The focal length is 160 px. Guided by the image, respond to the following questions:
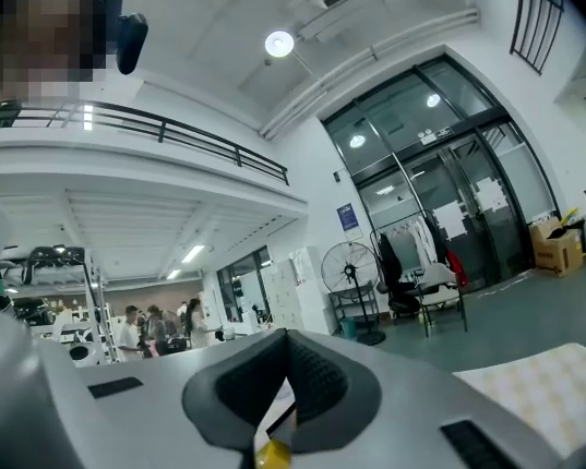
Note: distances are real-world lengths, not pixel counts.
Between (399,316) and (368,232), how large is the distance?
1.624 meters

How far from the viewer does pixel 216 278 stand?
6.183 metres

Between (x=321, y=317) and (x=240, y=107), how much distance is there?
17.499 feet

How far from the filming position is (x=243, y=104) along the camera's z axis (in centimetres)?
378.3

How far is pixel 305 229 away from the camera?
144.15 inches

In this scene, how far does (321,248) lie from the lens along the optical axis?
3.392 m

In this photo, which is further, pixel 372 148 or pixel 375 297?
pixel 372 148

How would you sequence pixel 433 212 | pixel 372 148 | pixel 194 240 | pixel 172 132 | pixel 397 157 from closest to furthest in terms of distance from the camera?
pixel 172 132, pixel 433 212, pixel 397 157, pixel 372 148, pixel 194 240

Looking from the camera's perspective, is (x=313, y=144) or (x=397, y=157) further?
(x=313, y=144)

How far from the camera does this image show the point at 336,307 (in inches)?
114.63

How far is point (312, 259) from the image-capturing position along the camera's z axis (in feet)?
10.487

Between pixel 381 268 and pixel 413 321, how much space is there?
3.314 ft

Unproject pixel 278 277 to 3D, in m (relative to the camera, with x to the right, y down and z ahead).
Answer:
(-0.307, 0.942, 3.486)

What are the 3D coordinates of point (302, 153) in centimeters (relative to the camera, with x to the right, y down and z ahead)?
(24.9, -199.2, 383.5)

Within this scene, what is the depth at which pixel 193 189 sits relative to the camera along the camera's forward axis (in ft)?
5.678

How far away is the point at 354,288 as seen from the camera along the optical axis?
2638 millimetres

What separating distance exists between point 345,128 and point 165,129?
3719 mm

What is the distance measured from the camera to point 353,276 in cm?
222.9

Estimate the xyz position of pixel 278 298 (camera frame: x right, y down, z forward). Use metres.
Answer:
(-0.312, 1.425, 3.481)

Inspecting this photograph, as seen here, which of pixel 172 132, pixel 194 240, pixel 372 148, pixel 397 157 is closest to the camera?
pixel 172 132

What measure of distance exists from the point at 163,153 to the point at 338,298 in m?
3.582

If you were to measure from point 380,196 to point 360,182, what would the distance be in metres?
0.503

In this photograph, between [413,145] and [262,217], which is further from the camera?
[262,217]
